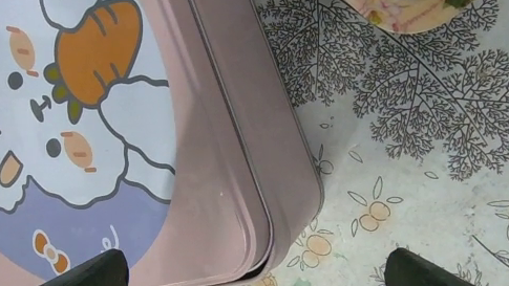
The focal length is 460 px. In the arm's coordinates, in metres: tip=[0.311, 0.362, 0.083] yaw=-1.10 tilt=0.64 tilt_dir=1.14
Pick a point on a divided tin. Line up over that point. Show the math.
Divided tin: pixel (72, 61)
Going straight down, the gripper lands at: (280, 233)
Offset right in the picture ≈ -0.082 m
Offset up in the picture ≈ 0.060 m
Picture right, in the arm's axes = (cos(yaw), sin(yaw)) = (cos(-1.10), sin(-1.10)) = (0.454, -0.891)
Picture up, in the arm's axes = (-sin(yaw), cos(yaw)) = (0.891, 0.454)
Move = offset right × picture right + offset up × picture up = -0.082 × (0.454, -0.891) + 0.060 × (0.891, 0.454) = (0.016, 0.100) m
New position = tip + move = (0.311, 0.362) + (0.016, 0.100) = (0.327, 0.462) m
Distance to move = √(0.016² + 0.100²) = 0.101 m
Lined up to begin with (within 0.02 m)? 0.101 ≥ 0.02, so no
